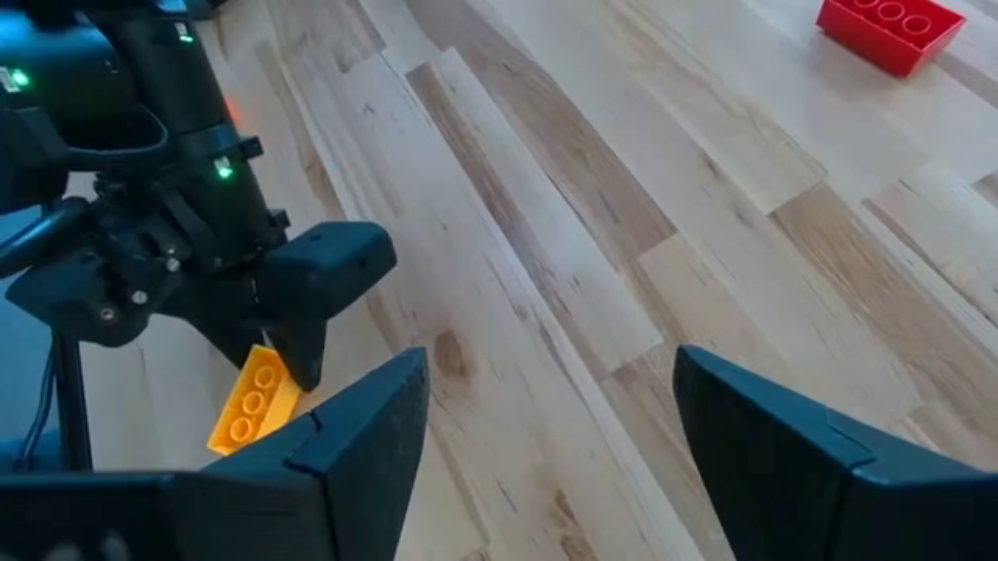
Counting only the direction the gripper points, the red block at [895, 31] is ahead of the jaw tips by 22cm.
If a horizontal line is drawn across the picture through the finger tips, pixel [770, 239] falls above it.
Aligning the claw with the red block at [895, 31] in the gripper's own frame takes 21cm to the right and 9cm up.
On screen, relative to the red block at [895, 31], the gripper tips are lower.
